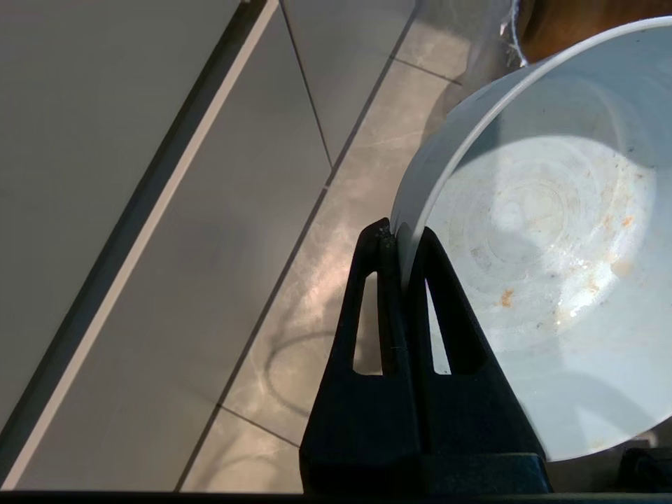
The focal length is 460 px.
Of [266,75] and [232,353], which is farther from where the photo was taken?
[232,353]

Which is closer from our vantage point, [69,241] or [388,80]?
[69,241]

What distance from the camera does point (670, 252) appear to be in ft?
0.566

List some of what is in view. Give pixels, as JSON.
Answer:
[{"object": "white dish", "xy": [601, 230]}]

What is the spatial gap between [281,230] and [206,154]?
0.216 metres

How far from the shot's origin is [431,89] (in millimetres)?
714

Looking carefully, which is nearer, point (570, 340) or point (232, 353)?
point (570, 340)

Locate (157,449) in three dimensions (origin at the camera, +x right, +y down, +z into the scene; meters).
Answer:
(-0.170, 0.189, 0.440)

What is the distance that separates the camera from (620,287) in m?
0.184

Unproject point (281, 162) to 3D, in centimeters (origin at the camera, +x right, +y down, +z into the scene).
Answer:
(-4.9, -8.2, 42.4)

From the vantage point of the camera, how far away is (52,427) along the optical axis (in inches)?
10.65

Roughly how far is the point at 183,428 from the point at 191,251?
0.778 feet

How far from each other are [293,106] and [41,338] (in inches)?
10.17

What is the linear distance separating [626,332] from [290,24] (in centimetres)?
28.5

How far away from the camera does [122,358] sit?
31.0 cm

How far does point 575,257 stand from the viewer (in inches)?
7.19

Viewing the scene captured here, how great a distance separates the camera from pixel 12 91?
0.164 metres

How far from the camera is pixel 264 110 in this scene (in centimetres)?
34.8
